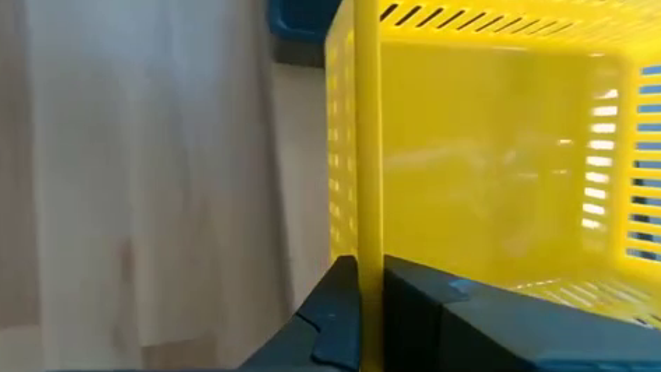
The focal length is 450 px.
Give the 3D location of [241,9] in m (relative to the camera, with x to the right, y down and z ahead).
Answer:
(-0.055, -0.109, 0.281)

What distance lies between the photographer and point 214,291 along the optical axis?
0.820 feet

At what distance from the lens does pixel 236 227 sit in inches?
10.24

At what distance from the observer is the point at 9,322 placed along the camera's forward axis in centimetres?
21.2

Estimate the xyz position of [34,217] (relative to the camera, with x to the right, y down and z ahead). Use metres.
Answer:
(-0.149, 0.016, 0.223)

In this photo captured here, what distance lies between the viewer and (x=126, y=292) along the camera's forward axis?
0.766 feet

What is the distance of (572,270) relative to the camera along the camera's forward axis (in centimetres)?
22.2

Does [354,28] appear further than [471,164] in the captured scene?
No

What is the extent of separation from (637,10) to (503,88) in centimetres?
5.7

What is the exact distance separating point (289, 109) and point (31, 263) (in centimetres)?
16.3

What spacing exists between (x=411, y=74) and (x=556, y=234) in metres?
0.11

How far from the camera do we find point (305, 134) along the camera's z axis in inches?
11.19

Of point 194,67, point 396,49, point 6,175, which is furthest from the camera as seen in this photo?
point 194,67

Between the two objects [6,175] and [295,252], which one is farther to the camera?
[295,252]

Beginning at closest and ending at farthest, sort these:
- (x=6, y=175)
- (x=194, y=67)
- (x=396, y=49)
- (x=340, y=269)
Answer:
(x=340, y=269), (x=396, y=49), (x=6, y=175), (x=194, y=67)

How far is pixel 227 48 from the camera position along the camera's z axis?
27.4 centimetres

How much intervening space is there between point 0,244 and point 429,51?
223mm

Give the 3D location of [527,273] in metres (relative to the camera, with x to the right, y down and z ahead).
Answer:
(0.094, 0.042, 0.217)

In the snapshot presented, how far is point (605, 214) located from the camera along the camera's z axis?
0.737 feet

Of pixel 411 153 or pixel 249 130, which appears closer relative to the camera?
pixel 411 153

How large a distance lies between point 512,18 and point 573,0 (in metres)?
0.02

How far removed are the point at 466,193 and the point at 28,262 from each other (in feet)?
0.70

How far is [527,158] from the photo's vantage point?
21.4 centimetres
